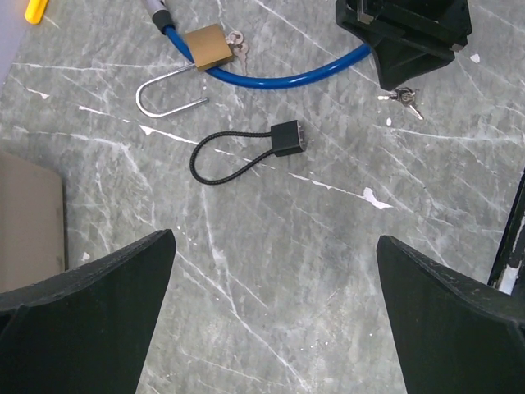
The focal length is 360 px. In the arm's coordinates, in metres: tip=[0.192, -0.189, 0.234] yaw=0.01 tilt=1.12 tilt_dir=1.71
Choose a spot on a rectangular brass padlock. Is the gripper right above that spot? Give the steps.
Rectangular brass padlock: at (212, 53)
Going straight down, the gripper lands at: (343, 263)
Gap right in the image ≈ -0.146 m
Gap up in the image ≈ 0.244 m
Image right, in the arm's axes = (cos(yaw), sin(yaw)) = (cos(0.01), sin(0.01)) = (1.000, 0.010)
Image up, in the arm's axes = (-sin(yaw), cos(yaw)) = (-0.010, 1.000)
Move = gap right * image right + gap up * image up = -0.146 * (1.000, 0.010) + 0.244 * (-0.010, 1.000) = (-0.148, 0.243) m
Goal = tip + move = (0.192, -0.189) + (-0.148, 0.243) = (0.044, 0.054) m
Distance to move = sqrt((-0.148)^2 + 0.243^2) = 0.285 m
Lined up (within 0.02 m)? 0.285 >= 0.02, so no
